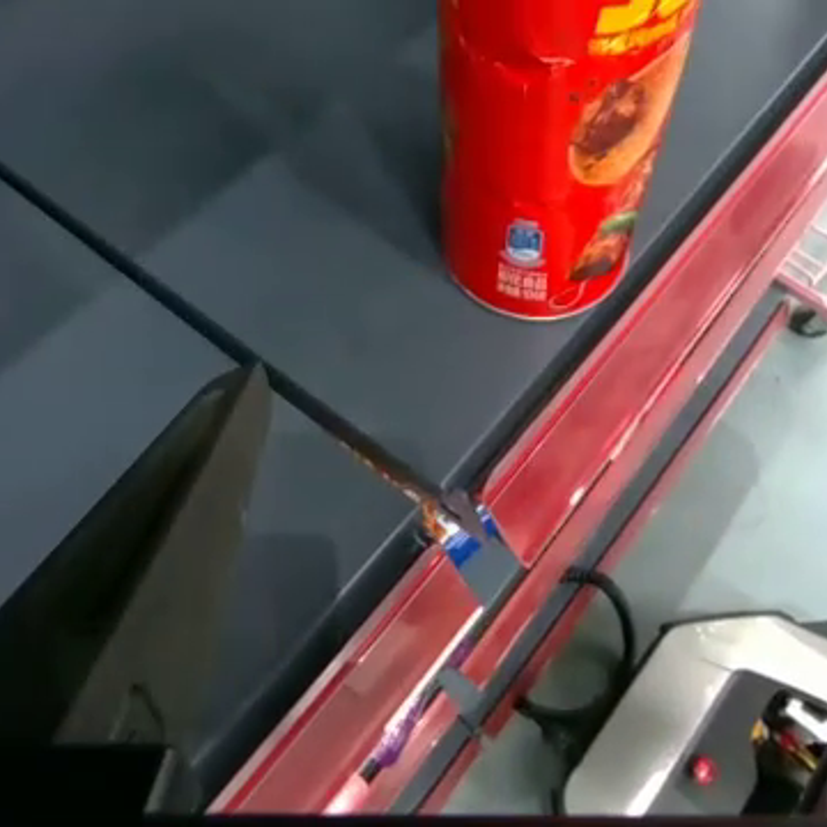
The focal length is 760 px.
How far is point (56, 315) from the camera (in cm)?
24.0
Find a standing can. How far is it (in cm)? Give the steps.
Location: (557, 161)
Edge pixels: (444, 160), (655, 160)
Size in pixels = 655 - 444 = 211 px
True size ≈ 5.9 cm
Distance from the camera = focal length × true size / size in pixels = 760 × 5.9 / 211 = 21.3 cm
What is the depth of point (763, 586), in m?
1.155
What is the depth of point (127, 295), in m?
0.245
